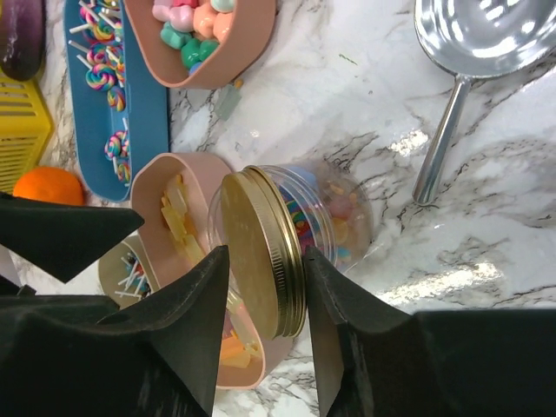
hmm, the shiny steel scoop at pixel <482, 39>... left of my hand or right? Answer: right
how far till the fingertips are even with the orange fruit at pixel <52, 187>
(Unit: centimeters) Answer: 20.3
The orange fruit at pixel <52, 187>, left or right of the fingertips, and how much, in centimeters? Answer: left 26.6
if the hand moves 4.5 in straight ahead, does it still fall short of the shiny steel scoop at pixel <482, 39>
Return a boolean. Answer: False
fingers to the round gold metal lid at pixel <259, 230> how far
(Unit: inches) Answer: 0.7
